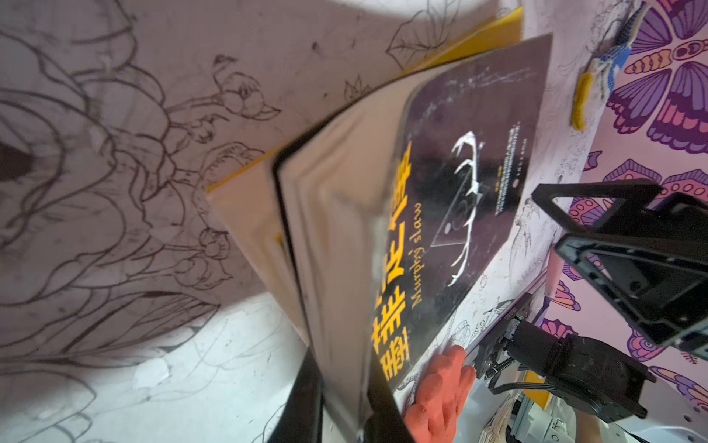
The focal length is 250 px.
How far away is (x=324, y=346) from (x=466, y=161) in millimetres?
102

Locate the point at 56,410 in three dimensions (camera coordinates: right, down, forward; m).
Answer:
(-0.089, 0.057, 0.078)

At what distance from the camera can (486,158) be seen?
137mm

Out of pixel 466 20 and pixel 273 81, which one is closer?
pixel 273 81

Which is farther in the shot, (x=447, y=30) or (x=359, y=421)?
(x=447, y=30)

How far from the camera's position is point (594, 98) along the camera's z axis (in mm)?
361

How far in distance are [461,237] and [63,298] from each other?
16.9cm

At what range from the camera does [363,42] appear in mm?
108

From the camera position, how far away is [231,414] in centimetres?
12.0

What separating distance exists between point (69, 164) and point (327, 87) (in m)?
0.085

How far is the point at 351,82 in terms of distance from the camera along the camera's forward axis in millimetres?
110

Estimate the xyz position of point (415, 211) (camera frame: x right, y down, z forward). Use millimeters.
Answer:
(31, -2, 101)

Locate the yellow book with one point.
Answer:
[478, 41]

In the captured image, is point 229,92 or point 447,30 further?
point 447,30

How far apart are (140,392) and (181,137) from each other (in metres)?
0.089

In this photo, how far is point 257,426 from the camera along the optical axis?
13.4 centimetres

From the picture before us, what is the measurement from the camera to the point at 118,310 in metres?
0.081

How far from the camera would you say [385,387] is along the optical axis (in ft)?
0.226
